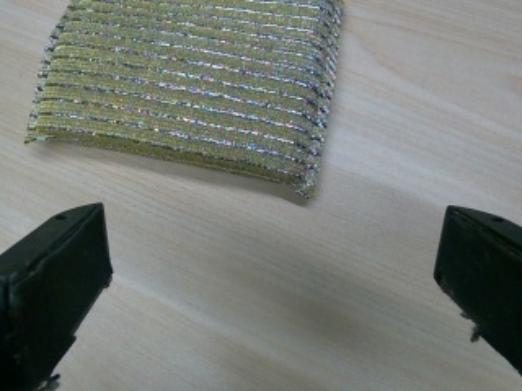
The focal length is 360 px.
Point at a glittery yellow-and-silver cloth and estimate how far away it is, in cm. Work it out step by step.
Location: (185, 80)
Edge pixels: (50, 43), (330, 99)
Span in pixels = √((330 − 50)² + (99 − 43)²) = 286 px
Real span ≈ 13.0 cm
Depth = focal length × real span / span in pixels = 360 × 13.0 / 286 = 16.4 cm
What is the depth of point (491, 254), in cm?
7.4
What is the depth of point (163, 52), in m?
0.156
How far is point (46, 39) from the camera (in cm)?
18.1
